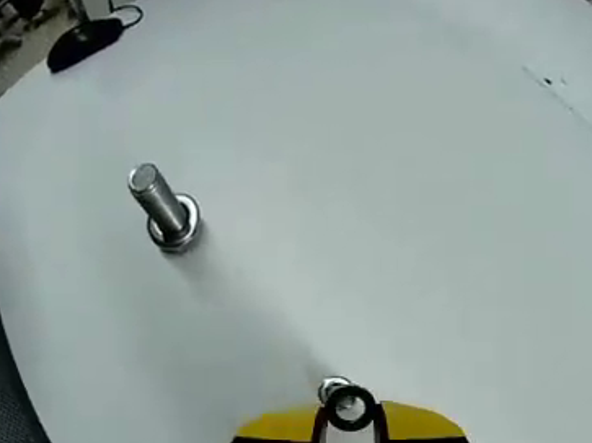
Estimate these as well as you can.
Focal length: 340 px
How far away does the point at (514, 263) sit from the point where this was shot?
Approximately 21.0 centimetres

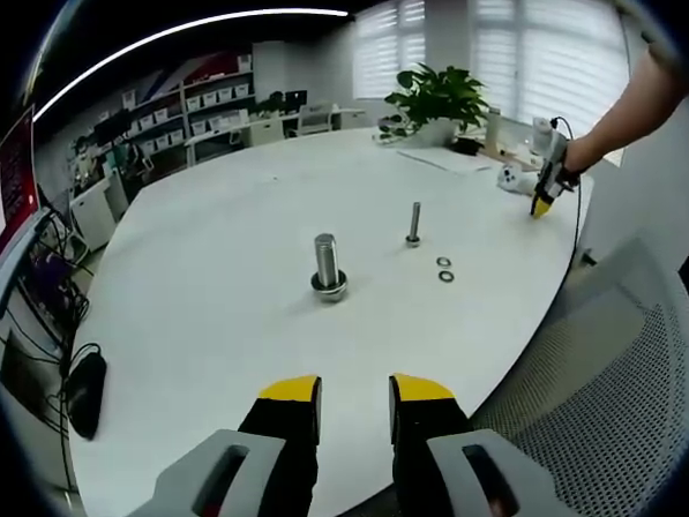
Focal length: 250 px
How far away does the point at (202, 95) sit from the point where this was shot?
Approximately 370.2 centimetres

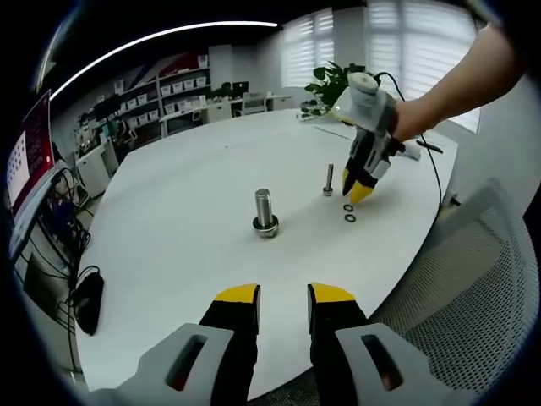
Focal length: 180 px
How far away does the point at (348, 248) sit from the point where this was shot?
Approximately 23.5 centimetres

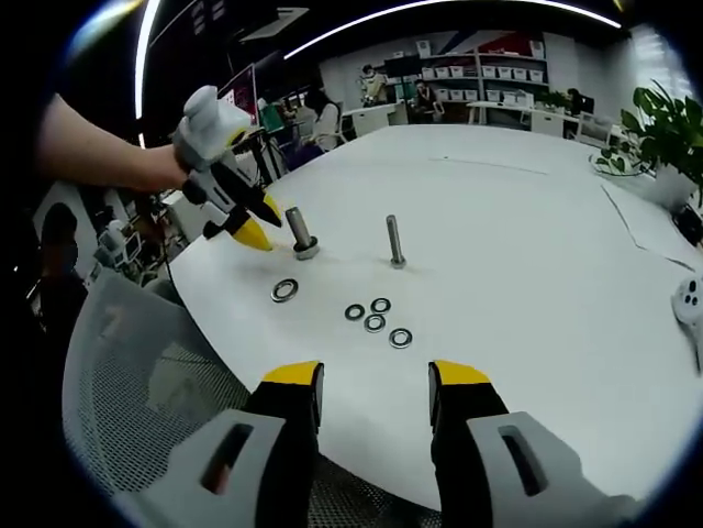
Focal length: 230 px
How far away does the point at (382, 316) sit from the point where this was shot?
Approximately 20.9 centimetres

